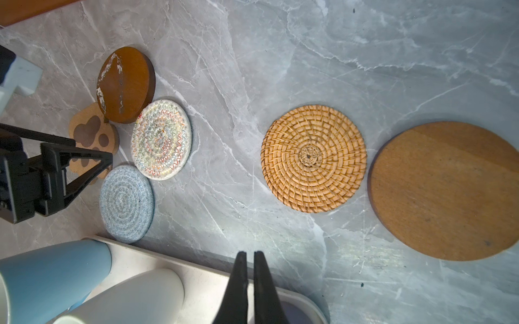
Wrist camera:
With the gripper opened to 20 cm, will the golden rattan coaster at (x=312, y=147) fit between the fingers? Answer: yes
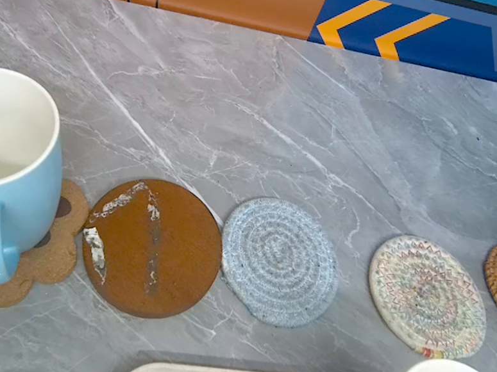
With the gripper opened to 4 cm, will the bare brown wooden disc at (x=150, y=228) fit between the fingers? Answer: no
